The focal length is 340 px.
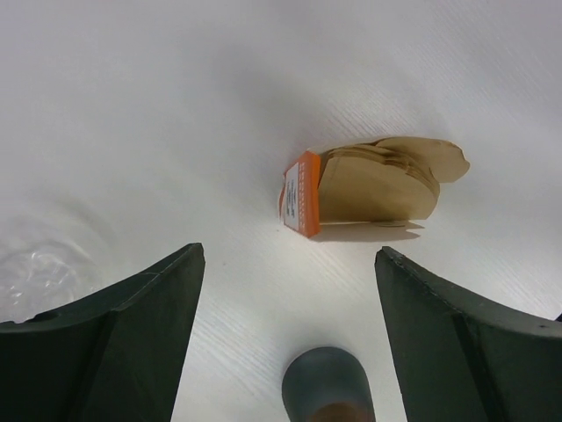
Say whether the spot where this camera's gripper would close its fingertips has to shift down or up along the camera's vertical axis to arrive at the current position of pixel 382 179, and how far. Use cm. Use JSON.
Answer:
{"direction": "up", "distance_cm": 4.3}

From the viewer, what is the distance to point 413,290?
0.337ft

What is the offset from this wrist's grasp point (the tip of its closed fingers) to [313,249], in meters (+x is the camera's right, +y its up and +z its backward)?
(0.027, -0.018, -0.190)

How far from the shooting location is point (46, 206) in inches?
12.23

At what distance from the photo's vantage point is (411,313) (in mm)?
105

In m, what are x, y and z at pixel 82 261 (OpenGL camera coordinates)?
(-0.191, -0.047, -0.320)

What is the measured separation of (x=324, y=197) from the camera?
0.948ft

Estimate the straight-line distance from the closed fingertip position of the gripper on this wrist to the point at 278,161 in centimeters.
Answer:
18.6

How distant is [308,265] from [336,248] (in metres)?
0.03

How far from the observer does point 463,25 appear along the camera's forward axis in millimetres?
320

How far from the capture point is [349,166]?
243 millimetres

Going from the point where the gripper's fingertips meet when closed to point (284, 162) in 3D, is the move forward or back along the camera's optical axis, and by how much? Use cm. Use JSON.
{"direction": "forward", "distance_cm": 17.5}

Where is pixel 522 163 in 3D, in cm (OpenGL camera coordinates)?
(24.1, 4.9, -34.6)

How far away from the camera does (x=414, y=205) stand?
0.995 feet

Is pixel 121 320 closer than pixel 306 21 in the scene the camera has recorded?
Yes

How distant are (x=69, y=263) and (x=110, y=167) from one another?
0.324 feet

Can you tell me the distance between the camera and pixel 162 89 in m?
0.30

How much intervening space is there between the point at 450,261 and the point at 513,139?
13.7 centimetres

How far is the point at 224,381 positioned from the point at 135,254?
15.9 cm

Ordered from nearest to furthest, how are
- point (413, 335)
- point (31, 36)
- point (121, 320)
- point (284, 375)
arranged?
point (121, 320) → point (413, 335) → point (31, 36) → point (284, 375)

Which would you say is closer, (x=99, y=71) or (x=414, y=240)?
(x=99, y=71)

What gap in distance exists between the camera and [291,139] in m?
0.32

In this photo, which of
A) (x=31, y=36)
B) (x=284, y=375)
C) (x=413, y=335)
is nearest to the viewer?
(x=413, y=335)

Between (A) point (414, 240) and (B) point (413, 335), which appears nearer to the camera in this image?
(B) point (413, 335)

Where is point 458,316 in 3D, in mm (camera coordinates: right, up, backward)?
(39, -23, -76)

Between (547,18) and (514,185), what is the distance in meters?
0.16

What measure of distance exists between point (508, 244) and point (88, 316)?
0.40m
